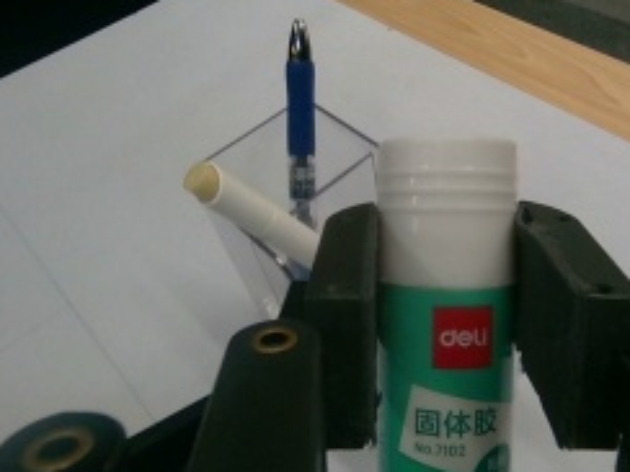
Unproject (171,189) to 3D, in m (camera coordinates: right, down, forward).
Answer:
(-0.089, -0.030, 0.370)

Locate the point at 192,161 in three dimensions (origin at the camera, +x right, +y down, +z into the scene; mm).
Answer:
(-79, -50, 385)

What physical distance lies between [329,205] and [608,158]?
0.660 feet

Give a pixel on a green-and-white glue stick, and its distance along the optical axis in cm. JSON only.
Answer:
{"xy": [445, 336], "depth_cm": 8.2}

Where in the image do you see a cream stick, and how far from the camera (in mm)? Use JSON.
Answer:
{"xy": [249, 217], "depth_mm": 186}

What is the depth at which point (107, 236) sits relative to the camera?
0.355 m

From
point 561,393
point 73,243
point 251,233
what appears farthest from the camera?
point 73,243

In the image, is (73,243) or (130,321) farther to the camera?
(73,243)

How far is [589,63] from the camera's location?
1.329 feet

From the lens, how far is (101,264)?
342 millimetres

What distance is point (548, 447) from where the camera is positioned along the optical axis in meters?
0.229

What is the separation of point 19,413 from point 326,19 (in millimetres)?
351

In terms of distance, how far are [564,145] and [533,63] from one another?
117 mm

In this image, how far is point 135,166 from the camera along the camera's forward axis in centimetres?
39.1

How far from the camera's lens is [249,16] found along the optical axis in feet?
1.603

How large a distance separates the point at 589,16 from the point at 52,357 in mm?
1615

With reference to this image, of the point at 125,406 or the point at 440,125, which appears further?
the point at 440,125

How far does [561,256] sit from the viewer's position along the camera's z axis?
0.074 meters

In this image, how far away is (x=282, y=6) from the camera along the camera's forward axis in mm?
490
